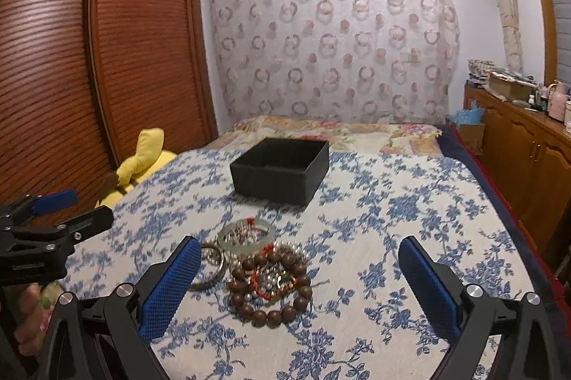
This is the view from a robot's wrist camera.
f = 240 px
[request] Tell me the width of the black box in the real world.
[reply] roughly 155 mm
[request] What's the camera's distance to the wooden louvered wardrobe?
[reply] roughly 660 mm
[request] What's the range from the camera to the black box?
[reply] roughly 339 mm
